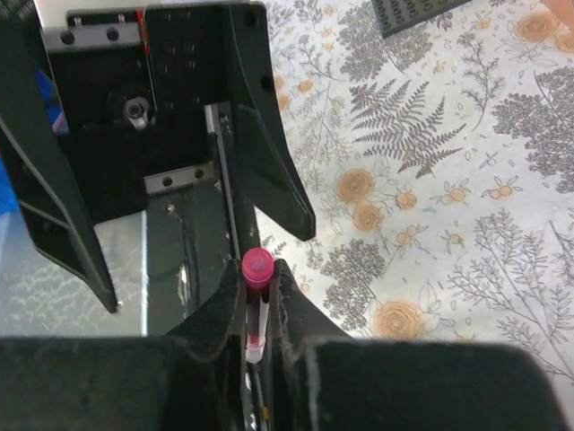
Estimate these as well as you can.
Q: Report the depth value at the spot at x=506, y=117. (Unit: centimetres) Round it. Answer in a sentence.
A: In this image, the depth of the spot at x=506, y=117 is roughly 37 cm.
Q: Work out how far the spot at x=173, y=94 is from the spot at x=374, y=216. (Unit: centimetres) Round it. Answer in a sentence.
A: The spot at x=173, y=94 and the spot at x=374, y=216 are 24 cm apart.
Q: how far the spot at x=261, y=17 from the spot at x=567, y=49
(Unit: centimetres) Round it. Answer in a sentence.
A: In the real scene, the spot at x=261, y=17 and the spot at x=567, y=49 are separated by 33 cm, point to point.
